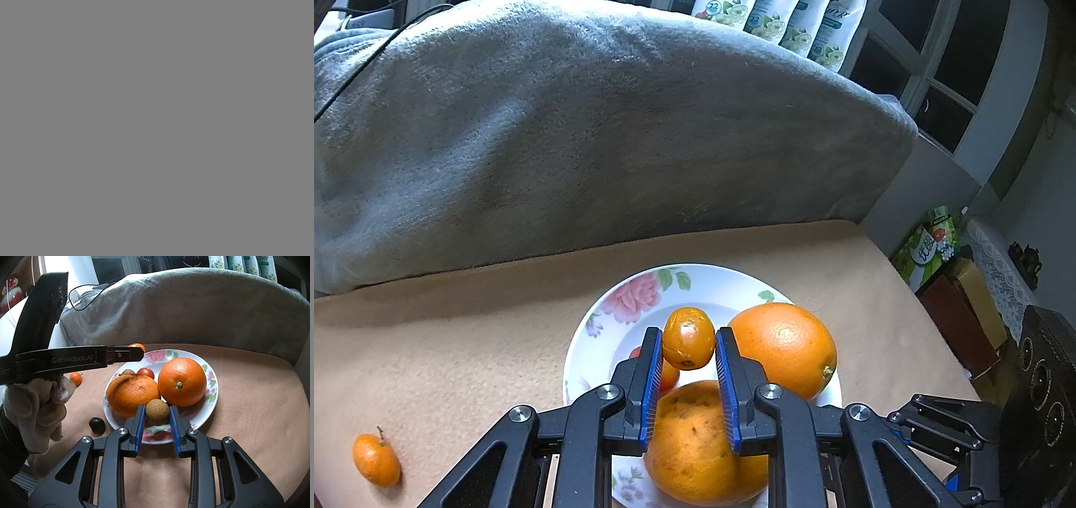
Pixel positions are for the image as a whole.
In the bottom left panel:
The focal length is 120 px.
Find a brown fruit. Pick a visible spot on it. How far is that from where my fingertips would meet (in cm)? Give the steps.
Where the fingertips would meet: pixel (157, 411), depth: about 12.9 cm
Brown fruit: pixel (157, 414), depth: about 10.9 cm
Forward = object depth - fingertip depth = 10.9 - 12.9 = -2.0 cm
Right of the fingertips: about 0.0 cm
Down from the fingertips: about -0.2 cm
Distance = sqrt(forward^2 + right^2 + down^2) = sqrt((-2.0)^2 + 0.0^2 + (-0.2)^2) = 2.0 cm
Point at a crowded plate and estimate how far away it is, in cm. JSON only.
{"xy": [212, 380], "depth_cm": 16.1}
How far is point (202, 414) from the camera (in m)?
0.130
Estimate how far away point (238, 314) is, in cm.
16.2
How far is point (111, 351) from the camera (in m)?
0.112
